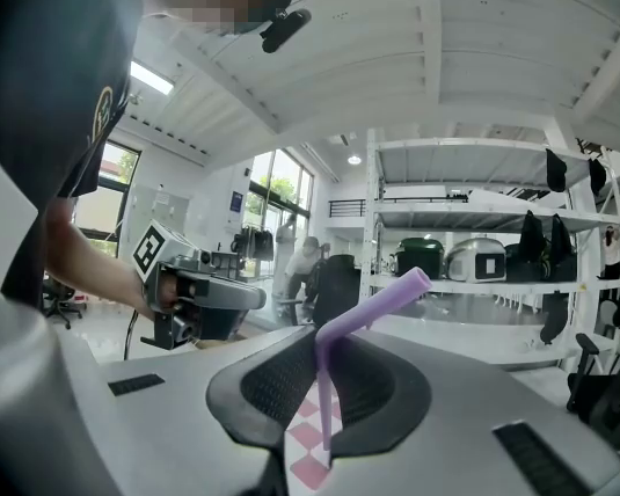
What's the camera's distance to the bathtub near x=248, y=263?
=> not visible
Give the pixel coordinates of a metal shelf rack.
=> x=482, y=220
